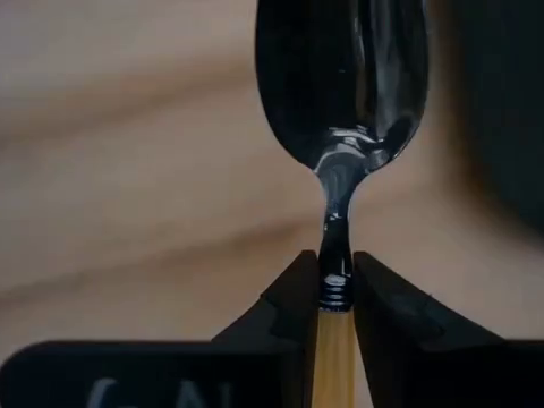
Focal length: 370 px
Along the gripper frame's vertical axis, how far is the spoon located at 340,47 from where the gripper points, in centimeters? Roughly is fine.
Shift 6 cm up.

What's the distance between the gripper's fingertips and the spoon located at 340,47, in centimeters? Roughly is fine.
It's 6 cm.

